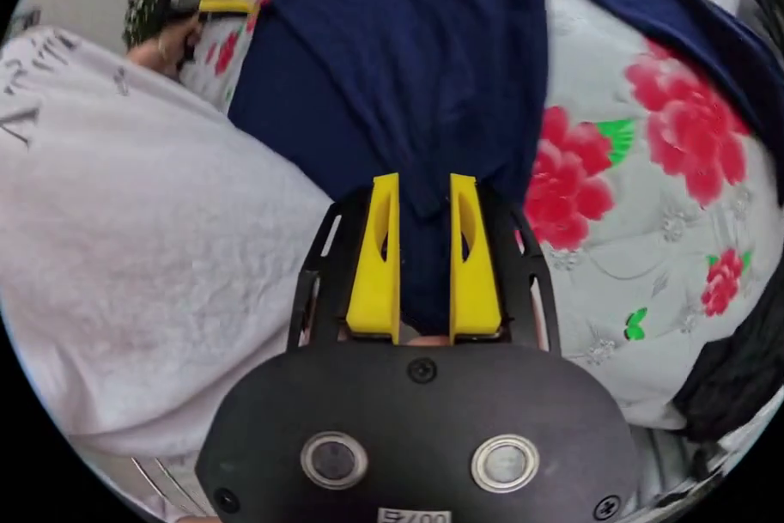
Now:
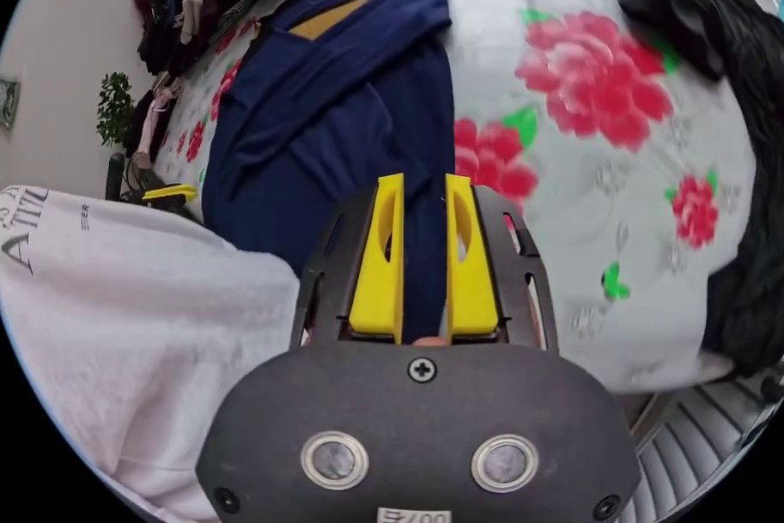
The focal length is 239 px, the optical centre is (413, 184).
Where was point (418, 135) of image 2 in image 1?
[501, 109]
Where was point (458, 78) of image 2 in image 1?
[560, 55]
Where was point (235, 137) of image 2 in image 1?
[273, 57]
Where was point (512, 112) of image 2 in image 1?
[611, 119]
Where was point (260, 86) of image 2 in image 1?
[310, 1]
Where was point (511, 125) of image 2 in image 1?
[605, 133]
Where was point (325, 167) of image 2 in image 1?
[380, 115]
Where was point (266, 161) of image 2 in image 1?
[308, 91]
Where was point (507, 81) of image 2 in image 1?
[614, 80]
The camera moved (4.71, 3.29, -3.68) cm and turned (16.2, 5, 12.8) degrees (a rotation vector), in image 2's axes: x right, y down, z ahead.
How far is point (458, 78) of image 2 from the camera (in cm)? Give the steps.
Same point in image 1: (560, 55)
Lens distortion: too large to triangulate
Depth ≈ 26.8 cm
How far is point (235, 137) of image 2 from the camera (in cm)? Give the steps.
Same point in image 1: (273, 57)
Lens distortion: too large to triangulate
Depth ≈ 39.5 cm
